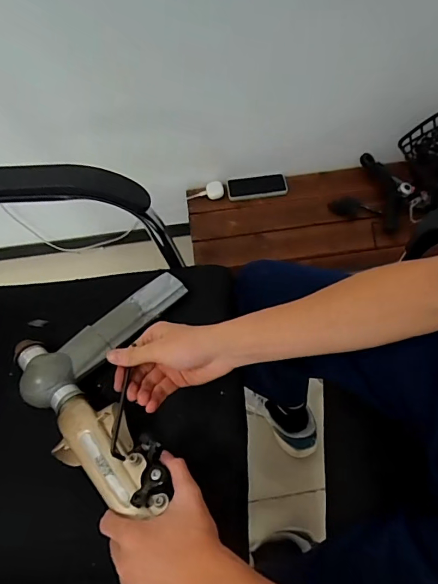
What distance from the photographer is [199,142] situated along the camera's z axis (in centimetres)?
100.8

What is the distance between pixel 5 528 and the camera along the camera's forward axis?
1.717 feet

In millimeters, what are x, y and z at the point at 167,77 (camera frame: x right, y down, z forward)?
(-92, -391, 780)

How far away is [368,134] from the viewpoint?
1.086m

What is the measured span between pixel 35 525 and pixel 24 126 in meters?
0.836

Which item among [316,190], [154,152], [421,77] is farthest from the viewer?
[316,190]

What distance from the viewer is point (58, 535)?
1.680ft

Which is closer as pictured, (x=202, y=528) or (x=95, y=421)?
(x=202, y=528)

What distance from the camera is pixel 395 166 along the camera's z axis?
48.64 inches

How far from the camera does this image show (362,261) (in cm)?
103.2

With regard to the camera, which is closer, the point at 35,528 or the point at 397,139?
the point at 35,528

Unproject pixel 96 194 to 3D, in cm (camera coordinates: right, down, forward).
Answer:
(-15.9, -12.8, 56.8)

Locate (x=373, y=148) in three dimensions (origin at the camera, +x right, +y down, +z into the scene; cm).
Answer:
(43.2, -40.1, 115.2)

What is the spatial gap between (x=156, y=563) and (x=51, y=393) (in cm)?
26.7

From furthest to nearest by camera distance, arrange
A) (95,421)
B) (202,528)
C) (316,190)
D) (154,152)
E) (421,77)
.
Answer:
(316,190) → (154,152) → (421,77) → (95,421) → (202,528)

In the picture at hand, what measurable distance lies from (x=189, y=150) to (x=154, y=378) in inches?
27.95

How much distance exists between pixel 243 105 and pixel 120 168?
15.53 inches

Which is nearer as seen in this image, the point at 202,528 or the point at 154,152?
the point at 202,528

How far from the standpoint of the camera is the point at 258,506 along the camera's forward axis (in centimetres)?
92.0

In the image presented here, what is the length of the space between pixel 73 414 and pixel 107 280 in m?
0.253

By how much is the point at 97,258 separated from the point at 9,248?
0.247 meters

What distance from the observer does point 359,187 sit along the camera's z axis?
117.6cm

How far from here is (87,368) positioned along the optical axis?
0.595m
